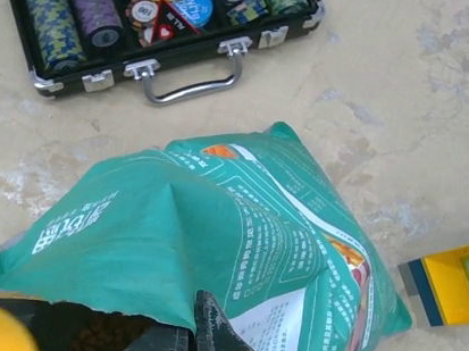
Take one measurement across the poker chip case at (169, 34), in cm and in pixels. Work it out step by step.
Physical size ≈ 28.8 cm
Edges: (19, 34), (304, 34)
Size in pixels = 304 − 19 = 285 px
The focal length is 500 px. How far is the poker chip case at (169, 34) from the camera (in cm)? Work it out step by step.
Distance from the camera = focal length × physical size ÷ size in pixels = 500 × 28.8 ÷ 285 = 50.5 cm
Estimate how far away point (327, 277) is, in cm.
18.3
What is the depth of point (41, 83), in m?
0.459
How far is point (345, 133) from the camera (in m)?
0.511
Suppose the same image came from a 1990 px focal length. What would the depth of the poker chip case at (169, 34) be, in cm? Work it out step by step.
Distance from the camera = focal length × physical size ÷ size in pixels = 1990 × 28.8 ÷ 285 = 201.1 cm
